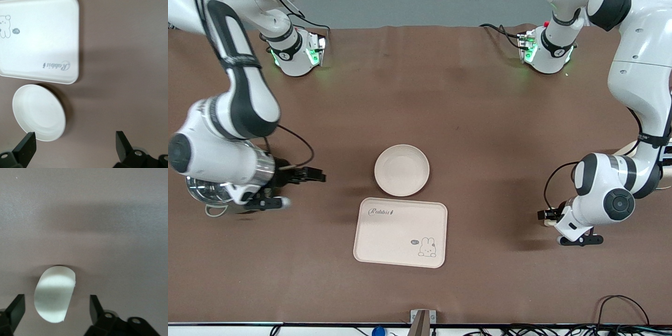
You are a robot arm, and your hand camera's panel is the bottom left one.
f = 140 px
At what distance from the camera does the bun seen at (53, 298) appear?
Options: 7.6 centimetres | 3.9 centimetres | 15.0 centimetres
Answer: 15.0 centimetres
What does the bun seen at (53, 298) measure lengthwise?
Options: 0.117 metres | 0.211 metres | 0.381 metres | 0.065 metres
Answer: 0.065 metres
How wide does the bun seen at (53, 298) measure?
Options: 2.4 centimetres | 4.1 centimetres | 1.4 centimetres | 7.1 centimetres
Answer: 4.1 centimetres
